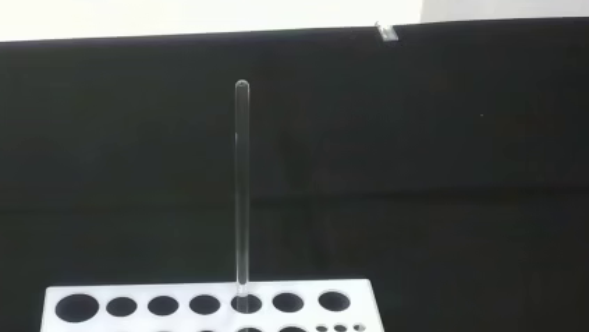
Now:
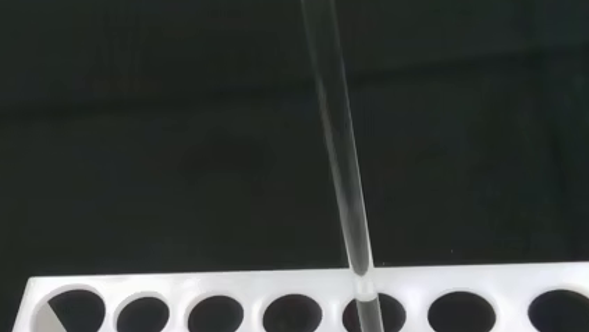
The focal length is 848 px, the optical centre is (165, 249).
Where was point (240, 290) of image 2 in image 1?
[174, 293]
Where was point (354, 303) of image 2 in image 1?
[235, 298]
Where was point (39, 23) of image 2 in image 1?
out of view
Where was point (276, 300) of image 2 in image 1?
[194, 297]
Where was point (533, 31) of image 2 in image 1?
[303, 184]
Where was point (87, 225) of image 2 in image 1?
[38, 281]
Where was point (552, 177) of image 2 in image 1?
[318, 261]
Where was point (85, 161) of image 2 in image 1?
[31, 242]
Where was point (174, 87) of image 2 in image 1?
[87, 201]
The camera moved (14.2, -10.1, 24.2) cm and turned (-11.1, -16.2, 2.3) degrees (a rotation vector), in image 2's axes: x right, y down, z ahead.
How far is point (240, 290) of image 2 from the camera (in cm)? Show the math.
Same point in image 1: (174, 293)
Lens distortion: small
Without the rotation = (174, 293) rotated by (11.1, 16.2, -2.3) degrees = (422, 120)
Parallax in x = 422 - 240 = 182 px
Pixels from centre = 422 - 165 = 257 px
Depth = (focal length · move right - pixels from centre · move ahead) / parallax = (848 · 14.2 - 257 · 24.2) / 182 = (12041.6 - 6219.4) / 182 = 5822.2 / 182 = 32.0 cm
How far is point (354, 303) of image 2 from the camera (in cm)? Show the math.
Same point in image 1: (235, 298)
Lens distortion: small
Without the rotation = (235, 298) rotated by (11.1, 16.2, -2.3) degrees = (490, 121)
Parallax in y = 121 - 303 = -182 px
Pixels from centre = 121 - 249 = -128 px
Depth = (focal length · move down - pixels from centre · move ahead) / parallax = (848 · (-10.1) - (-128) · 24.2) / (-182) = (-8564.8 - (-3097.6)) / (-182) = -5467.2 / (-182) = 30.0 cm
